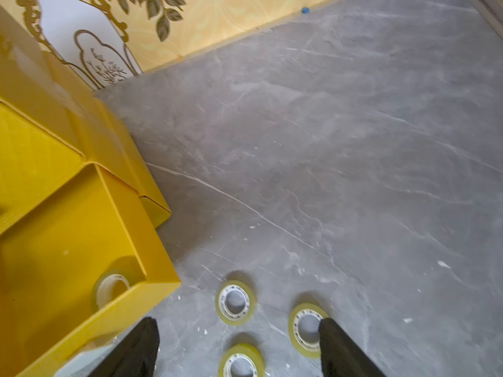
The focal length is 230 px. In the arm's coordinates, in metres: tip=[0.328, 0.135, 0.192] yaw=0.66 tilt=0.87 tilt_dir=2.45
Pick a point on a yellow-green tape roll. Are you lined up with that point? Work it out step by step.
Yellow-green tape roll: at (242, 354)
Spot straight below the gripper: (274, 311)
Offset right in the picture ~ -0.034 m
Offset up in the picture ~ -0.039 m
Picture right, in the arm's axes = (cos(yaw), sin(yaw)) = (cos(0.66), sin(0.66)) = (0.790, 0.613)
Picture up, in the arm's axes = (-sin(yaw), cos(yaw)) = (-0.613, 0.790)
Move = offset right * picture right + offset up * picture up = -0.034 * (0.790, 0.613) + (-0.039) * (-0.613, 0.790) = (-0.003, -0.052) m
New position = tip + move = (0.328, 0.135) + (-0.003, -0.052) = (0.325, 0.083) m
Distance to move = sqrt((-0.003)**2 + (-0.052)**2) = 0.052 m
Lined up (within 0.02 m)? 0.052 >= 0.02, so no
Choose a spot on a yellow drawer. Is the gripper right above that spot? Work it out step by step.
Yellow drawer: at (20, 315)
Spot straight below the gripper: (274, 311)
Offset right in the picture ~ -0.267 m
Offset up in the picture ~ -0.005 m
Picture right, in the arm's axes = (cos(yaw), sin(yaw)) = (cos(0.66), sin(0.66)) = (0.790, 0.613)
Picture up, in the arm's axes = (-sin(yaw), cos(yaw)) = (-0.613, 0.790)
Move = offset right * picture right + offset up * picture up = -0.267 * (0.790, 0.613) + (-0.005) * (-0.613, 0.790) = (-0.208, -0.168) m
New position = tip + move = (0.328, 0.135) + (-0.208, -0.168) = (0.120, -0.033) m
Distance to move = sqrt((-0.208)**2 + (-0.168)**2) = 0.267 m
Lined up (within 0.02 m)? 0.267 >= 0.02, so no
